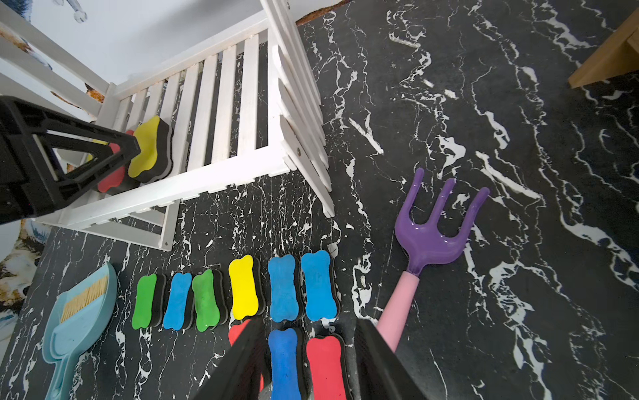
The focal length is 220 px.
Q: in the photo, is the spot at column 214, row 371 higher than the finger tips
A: no
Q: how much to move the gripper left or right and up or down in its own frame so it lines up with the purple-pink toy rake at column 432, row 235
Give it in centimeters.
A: right: 13.3, down: 5.2
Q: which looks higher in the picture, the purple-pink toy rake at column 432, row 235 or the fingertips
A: the purple-pink toy rake at column 432, row 235
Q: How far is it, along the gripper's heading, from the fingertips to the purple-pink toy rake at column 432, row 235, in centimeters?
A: 14.4
